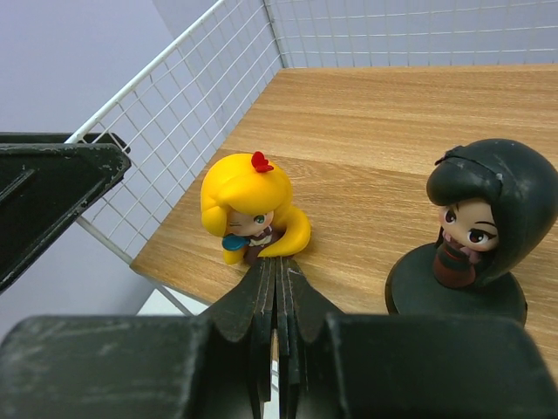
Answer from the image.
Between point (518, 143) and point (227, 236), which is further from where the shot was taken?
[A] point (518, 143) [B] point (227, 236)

B

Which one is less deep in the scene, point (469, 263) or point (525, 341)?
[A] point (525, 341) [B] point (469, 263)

A

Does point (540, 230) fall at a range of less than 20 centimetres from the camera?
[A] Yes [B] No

A

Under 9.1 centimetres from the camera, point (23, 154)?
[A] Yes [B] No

B

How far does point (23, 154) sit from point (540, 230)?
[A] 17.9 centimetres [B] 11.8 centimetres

A

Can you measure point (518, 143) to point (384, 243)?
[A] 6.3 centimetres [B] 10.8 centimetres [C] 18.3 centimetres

A

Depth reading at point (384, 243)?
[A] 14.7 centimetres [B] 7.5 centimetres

A

